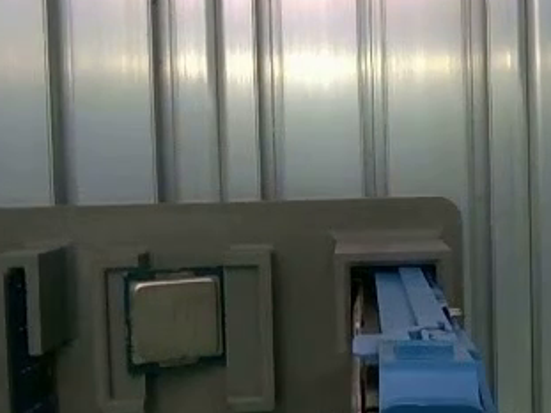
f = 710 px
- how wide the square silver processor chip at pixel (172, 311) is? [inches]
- My estimate is 1.2 inches.
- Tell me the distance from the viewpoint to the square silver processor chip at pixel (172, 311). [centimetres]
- That's 25.3 centimetres.
